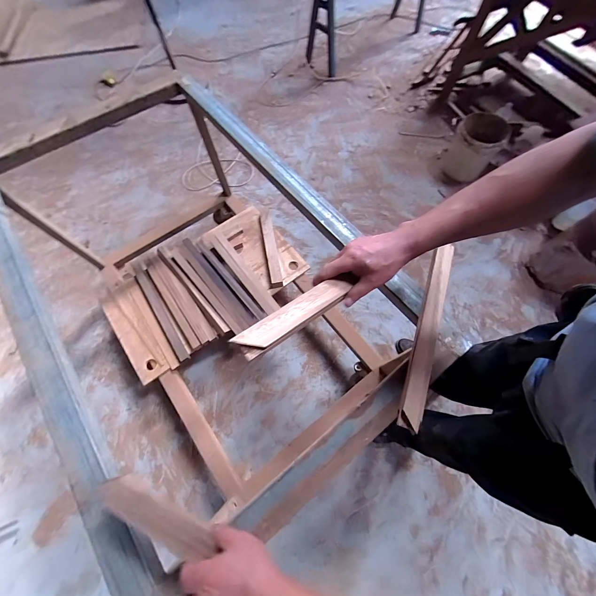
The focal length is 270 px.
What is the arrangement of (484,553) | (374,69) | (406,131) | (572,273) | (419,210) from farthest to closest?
(374,69), (406,131), (419,210), (572,273), (484,553)

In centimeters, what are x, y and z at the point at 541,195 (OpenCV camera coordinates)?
(29.0, -12.1, 31.9)

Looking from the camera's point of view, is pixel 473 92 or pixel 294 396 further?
pixel 473 92

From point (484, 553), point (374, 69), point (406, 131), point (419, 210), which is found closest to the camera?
point (484, 553)

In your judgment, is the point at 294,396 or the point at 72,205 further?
the point at 72,205

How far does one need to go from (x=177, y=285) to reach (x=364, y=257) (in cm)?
92.9

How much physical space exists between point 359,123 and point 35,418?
2.380 m

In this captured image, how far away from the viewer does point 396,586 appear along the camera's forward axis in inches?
35.94

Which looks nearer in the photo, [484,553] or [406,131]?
[484,553]

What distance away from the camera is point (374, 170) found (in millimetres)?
1638

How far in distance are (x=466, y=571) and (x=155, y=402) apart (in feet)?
4.302

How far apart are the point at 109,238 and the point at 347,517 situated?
1.736 m

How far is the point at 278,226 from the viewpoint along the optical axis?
150.9 cm

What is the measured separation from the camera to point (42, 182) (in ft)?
5.198

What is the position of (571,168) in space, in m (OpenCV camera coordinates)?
(0.306, -0.144, 0.300)

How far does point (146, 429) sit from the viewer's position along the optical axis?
1119 mm

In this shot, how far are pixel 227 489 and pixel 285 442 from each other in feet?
0.938

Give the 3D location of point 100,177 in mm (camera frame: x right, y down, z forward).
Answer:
(-1174, -718, 1598)

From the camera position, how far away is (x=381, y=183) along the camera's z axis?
159.0 centimetres

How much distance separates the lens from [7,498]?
1.015 m

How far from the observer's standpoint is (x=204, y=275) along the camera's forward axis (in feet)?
3.533

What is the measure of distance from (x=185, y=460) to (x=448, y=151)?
2.070 metres

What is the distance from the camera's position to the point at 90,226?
58.85 inches
